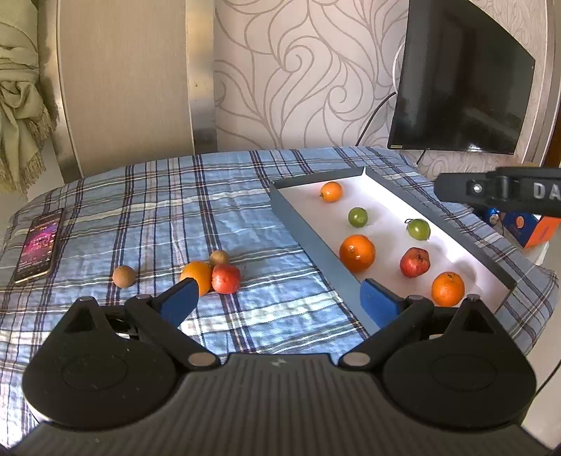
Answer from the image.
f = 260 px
Please report the distance between the lens and the black TV at <459, 84>. [inches]
approx. 23.2 in
Which sits further from the lens, the red fruit at <226, 278> or pixel <430, 316>?
the red fruit at <226, 278>
What distance separates pixel <115, 201> from the camera? [inches]
approx. 14.5 in
